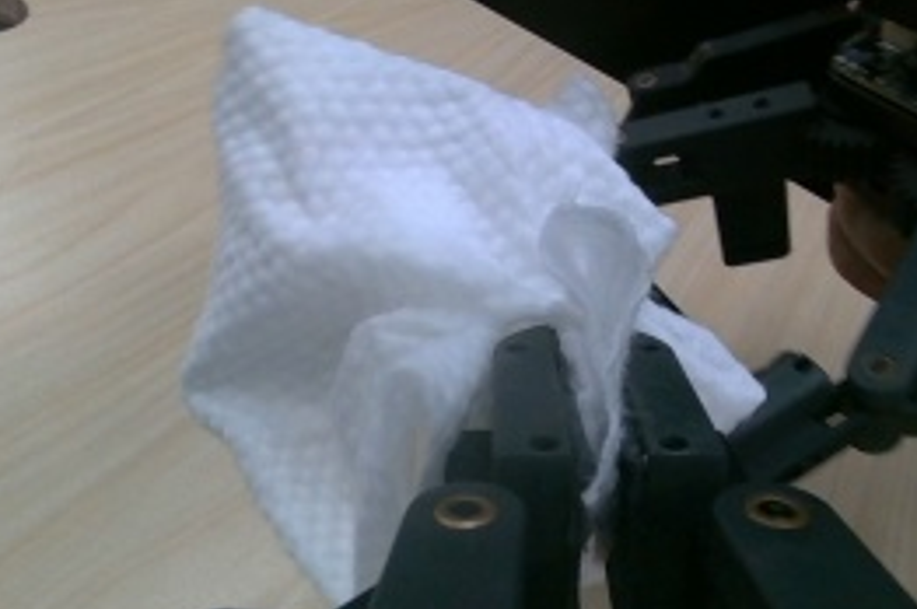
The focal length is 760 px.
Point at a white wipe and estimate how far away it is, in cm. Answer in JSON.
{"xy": [376, 271], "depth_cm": 10.3}
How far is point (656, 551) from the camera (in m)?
0.076
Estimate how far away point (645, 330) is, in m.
0.104
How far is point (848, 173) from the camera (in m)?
0.162
